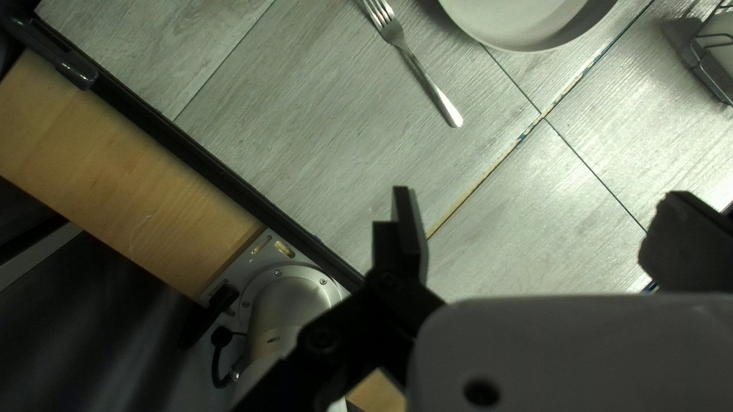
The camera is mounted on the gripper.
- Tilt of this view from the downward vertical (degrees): 19
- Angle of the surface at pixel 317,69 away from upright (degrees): 90
